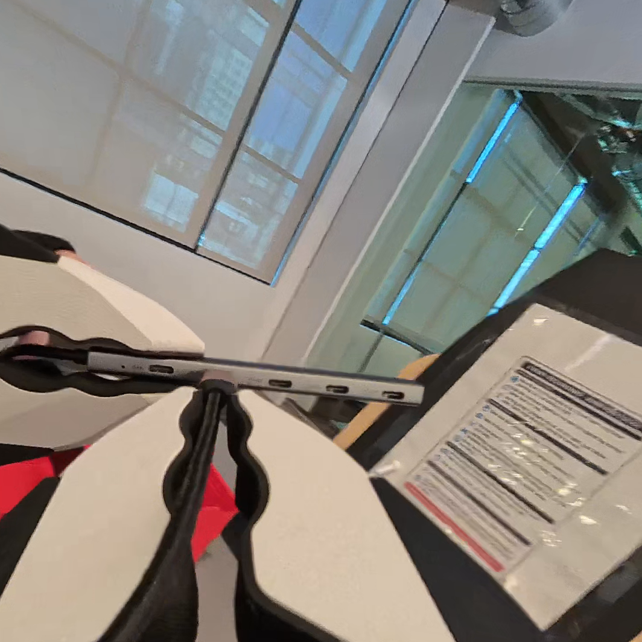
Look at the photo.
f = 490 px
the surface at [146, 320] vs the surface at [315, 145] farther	surface at [315, 145]
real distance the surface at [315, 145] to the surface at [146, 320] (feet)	12.0
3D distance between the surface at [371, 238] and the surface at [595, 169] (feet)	9.8
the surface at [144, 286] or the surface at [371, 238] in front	surface at [144, 286]
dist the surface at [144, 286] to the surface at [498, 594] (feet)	10.6
